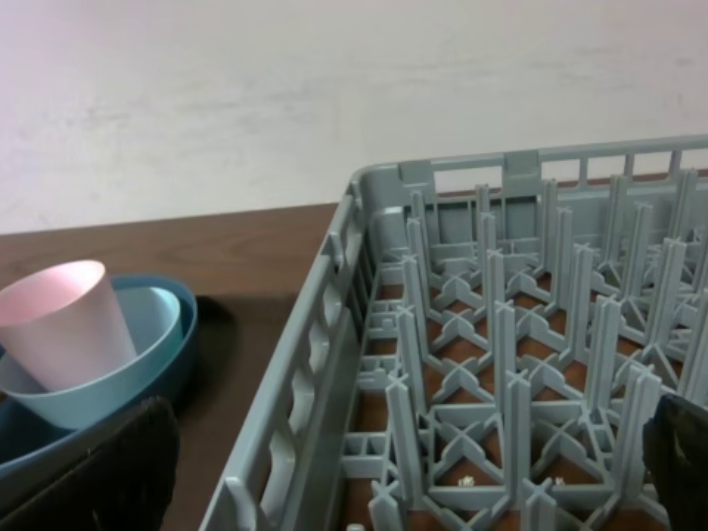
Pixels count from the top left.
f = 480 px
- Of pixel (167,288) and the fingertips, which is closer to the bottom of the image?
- the fingertips
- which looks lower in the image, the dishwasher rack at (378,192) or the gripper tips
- the gripper tips
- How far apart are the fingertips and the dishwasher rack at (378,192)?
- 14.2in
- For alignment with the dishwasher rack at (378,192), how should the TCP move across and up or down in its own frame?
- left by 1.0in, down by 2.1in
